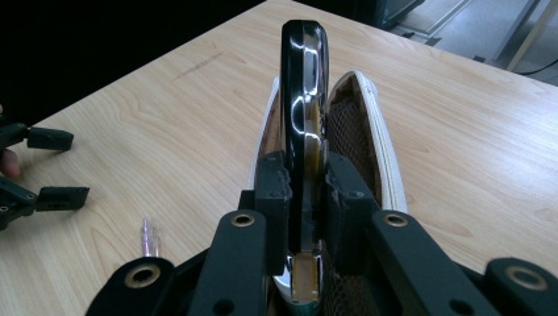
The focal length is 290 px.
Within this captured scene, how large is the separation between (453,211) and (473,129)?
4.39 inches

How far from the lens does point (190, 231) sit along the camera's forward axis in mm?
263

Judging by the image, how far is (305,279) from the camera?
0.094m

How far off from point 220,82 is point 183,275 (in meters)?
0.367

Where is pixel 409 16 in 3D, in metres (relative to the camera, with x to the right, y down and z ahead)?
(0.783, -0.840, 1.691)

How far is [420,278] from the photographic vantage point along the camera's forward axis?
52mm

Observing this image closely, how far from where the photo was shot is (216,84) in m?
0.396

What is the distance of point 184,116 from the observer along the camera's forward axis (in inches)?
14.25

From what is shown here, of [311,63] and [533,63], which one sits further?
[533,63]

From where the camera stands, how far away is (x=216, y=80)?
1.319 ft

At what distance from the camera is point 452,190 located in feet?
0.872

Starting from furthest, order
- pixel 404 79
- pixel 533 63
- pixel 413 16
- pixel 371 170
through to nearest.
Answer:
pixel 413 16 > pixel 533 63 > pixel 404 79 > pixel 371 170

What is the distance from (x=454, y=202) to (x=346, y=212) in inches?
9.21

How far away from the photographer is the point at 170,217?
0.895 feet

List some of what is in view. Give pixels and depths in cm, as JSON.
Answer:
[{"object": "glossy black phone", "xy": [302, 99], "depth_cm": 8.9}, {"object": "pouch", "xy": [369, 125], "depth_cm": 17.5}]

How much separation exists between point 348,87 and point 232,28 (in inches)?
13.30

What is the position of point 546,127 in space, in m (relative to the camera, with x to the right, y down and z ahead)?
(0.286, -0.033, 0.302)

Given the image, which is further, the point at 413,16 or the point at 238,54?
the point at 413,16
